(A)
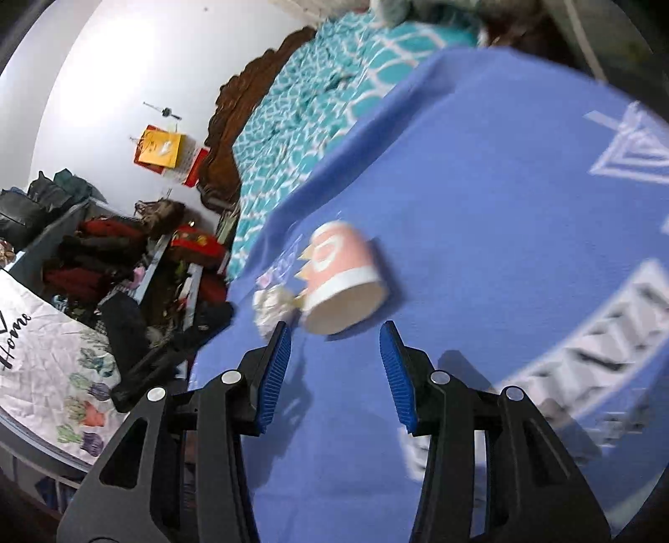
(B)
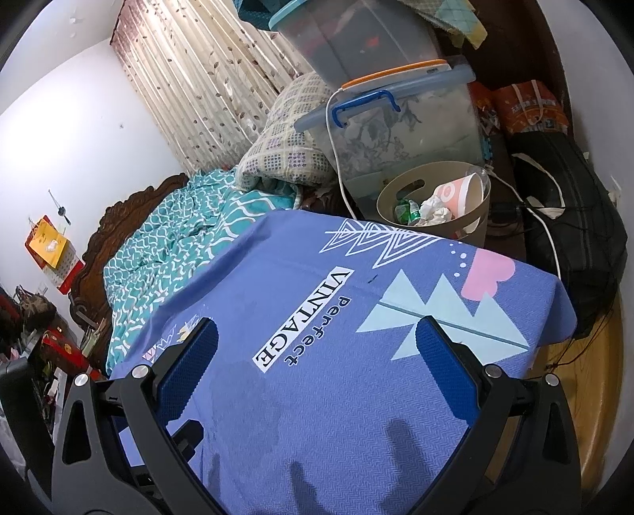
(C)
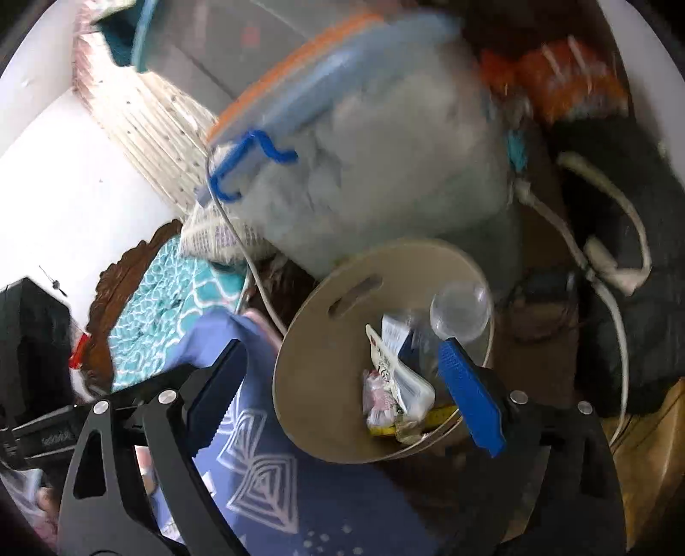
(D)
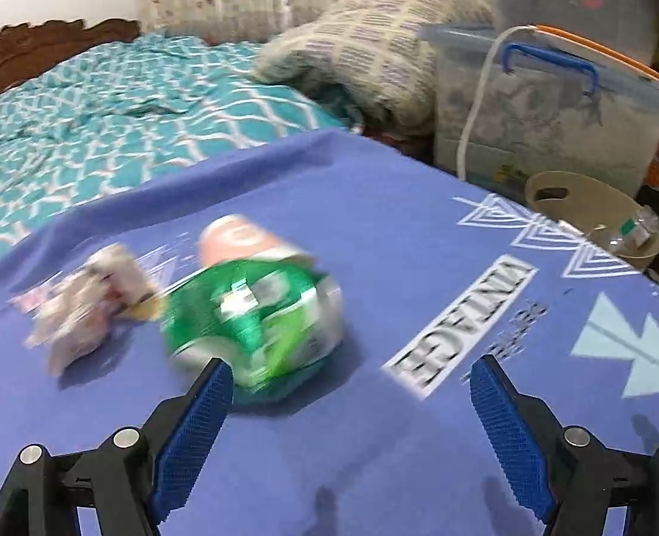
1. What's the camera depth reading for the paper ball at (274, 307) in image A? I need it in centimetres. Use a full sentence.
Seen from the camera, the paper ball at (274, 307) in image A lies at a depth of 29.5 centimetres.
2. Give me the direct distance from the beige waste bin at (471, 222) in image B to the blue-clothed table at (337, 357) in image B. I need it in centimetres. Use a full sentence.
The actual distance between the beige waste bin at (471, 222) in image B and the blue-clothed table at (337, 357) in image B is close to 27.4 centimetres.
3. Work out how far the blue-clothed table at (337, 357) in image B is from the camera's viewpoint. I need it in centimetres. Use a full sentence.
The blue-clothed table at (337, 357) in image B lies at roughly 23.1 centimetres from the camera.
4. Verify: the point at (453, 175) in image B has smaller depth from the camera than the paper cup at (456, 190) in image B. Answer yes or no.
no
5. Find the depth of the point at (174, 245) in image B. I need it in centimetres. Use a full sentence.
The depth of the point at (174, 245) in image B is 118.7 centimetres.
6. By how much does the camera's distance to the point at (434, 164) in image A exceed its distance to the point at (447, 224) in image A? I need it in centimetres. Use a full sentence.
Relative to the camera, the point at (434, 164) in image A is deeper than the point at (447, 224) in image A by 3.9 centimetres.
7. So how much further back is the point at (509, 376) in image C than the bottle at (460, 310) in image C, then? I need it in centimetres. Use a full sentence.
Subtracting the depth of the bottle at (460, 310) in image C from that of the point at (509, 376) in image C gives 11.5 centimetres.
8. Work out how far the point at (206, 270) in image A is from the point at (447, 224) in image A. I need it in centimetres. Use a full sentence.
The distance separating the point at (206, 270) in image A and the point at (447, 224) in image A is roughly 216.7 centimetres.
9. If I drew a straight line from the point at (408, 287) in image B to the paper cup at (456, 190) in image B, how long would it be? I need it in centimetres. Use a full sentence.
The straight-line distance between the point at (408, 287) in image B and the paper cup at (456, 190) in image B is 19.7 centimetres.
